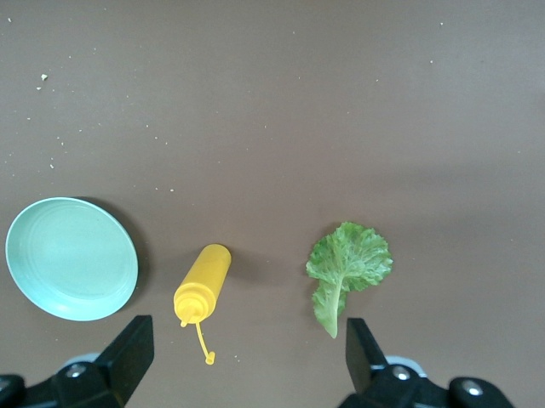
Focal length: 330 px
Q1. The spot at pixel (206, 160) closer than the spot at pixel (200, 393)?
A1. Yes

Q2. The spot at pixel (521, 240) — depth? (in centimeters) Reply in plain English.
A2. Close to 48.0 cm.

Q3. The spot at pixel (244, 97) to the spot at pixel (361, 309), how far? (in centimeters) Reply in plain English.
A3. Somewhere around 36.5 cm.

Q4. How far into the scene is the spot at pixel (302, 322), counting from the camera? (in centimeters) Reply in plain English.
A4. Estimated at 52.6 cm.

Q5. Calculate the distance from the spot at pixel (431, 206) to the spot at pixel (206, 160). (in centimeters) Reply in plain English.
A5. Around 32.9 cm.

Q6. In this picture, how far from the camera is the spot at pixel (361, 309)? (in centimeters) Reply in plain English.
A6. The camera is 51.7 cm from the spot at pixel (361, 309).

